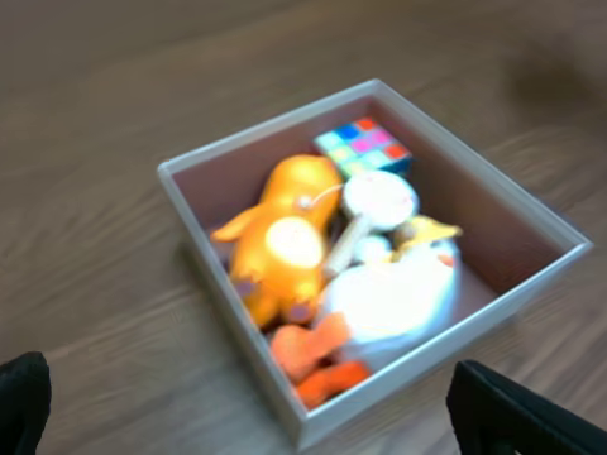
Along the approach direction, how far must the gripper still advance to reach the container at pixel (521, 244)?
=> ~17.2 cm
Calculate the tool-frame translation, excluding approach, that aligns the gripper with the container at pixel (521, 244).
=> 18.2 cm right, then 5.8 cm down
